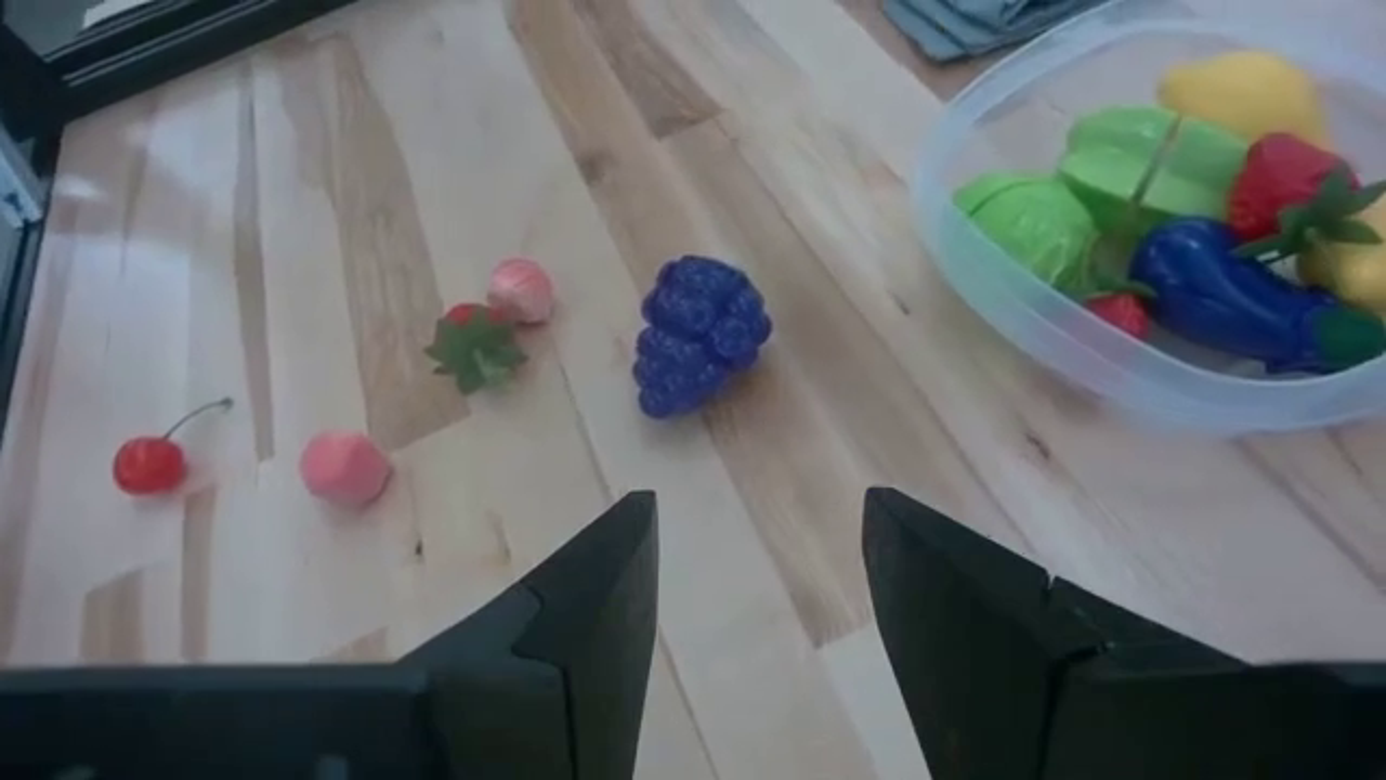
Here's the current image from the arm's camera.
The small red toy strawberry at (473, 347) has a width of 1.3in.
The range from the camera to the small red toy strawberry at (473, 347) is 11.4in.
